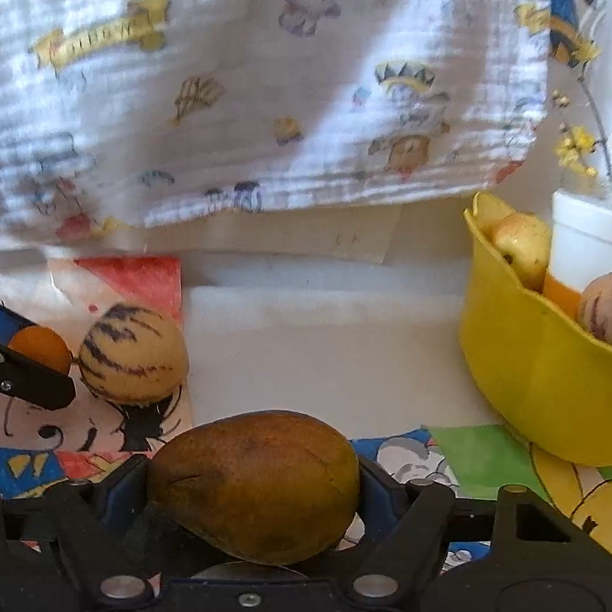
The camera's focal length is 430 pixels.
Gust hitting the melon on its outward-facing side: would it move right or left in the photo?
right
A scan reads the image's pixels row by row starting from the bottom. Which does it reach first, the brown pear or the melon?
the brown pear
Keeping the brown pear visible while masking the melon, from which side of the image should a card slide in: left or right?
left
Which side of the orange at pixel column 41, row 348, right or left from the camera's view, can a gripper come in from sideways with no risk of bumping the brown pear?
left
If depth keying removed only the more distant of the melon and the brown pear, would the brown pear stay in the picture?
yes
